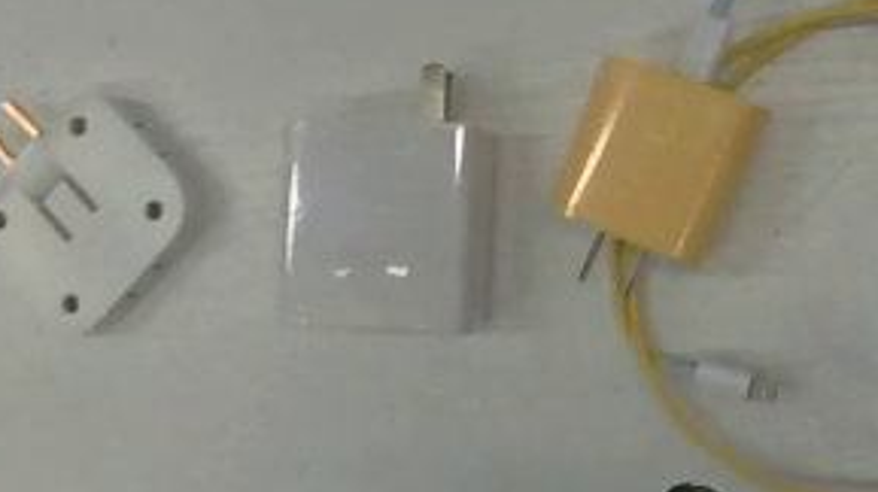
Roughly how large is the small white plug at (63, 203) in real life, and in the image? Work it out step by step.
Actual span ≈ 5.8 cm
Edges: (6, 256), (141, 133)
Span in pixels = √((141 − 6)² + (256 − 133)²) = 183 px
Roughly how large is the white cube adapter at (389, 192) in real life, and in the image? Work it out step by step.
Actual span ≈ 5.7 cm
Edges: (384, 328), (392, 112)
Span in pixels = √((392 − 384)² + (328 − 112)²) = 216 px
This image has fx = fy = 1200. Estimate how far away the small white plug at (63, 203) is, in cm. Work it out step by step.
Distance from the camera = focal length × actual span ÷ span in pixels = 1200 × 5.8 ÷ 183 = 38.0 cm
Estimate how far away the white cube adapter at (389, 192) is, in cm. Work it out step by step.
Distance from the camera = focal length × actual span ÷ span in pixels = 1200 × 5.7 ÷ 216 = 31.7 cm
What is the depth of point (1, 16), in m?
0.381
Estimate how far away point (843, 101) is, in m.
0.307
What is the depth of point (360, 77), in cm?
34.6
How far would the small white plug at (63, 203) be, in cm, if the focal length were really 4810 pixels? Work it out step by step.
Distance from the camera = focal length × actual span ÷ span in pixels = 4810 × 5.8 ÷ 183 = 152.4 cm
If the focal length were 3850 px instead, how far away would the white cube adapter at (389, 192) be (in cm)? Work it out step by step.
Distance from the camera = focal length × actual span ÷ span in pixels = 3850 × 5.7 ÷ 216 = 101.6 cm
